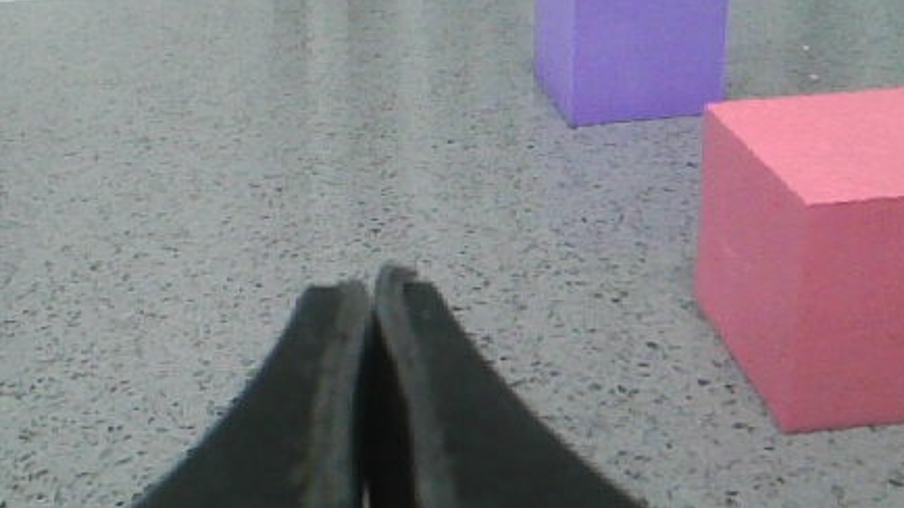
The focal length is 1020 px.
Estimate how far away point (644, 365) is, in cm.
25.9
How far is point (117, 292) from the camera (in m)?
0.309
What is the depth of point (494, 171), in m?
0.371
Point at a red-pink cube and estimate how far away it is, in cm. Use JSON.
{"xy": [865, 250], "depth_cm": 21.7}
